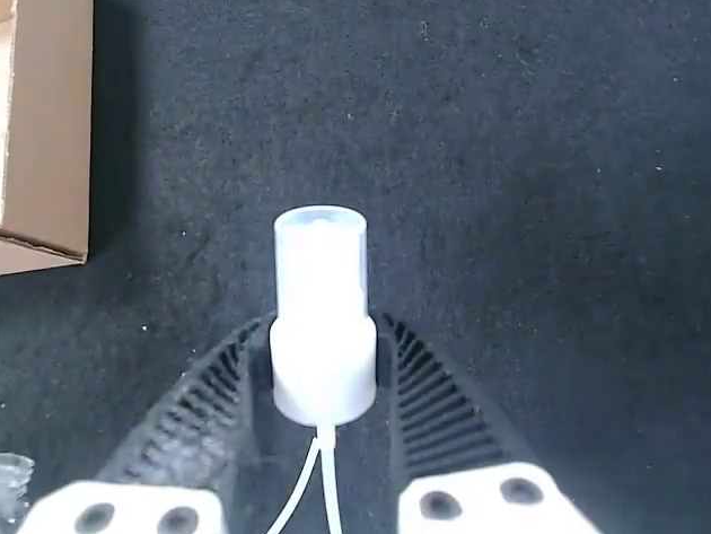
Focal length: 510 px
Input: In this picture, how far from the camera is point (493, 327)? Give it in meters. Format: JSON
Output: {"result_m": 0.194}
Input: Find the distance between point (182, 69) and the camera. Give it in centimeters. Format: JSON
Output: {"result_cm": 25.1}
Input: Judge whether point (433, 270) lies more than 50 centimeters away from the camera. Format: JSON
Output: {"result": false}
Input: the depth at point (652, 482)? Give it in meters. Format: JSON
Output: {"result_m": 0.174}
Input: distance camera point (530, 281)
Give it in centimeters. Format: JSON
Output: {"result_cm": 19.3}
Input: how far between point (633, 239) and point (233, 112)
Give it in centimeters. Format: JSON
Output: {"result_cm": 18.0}
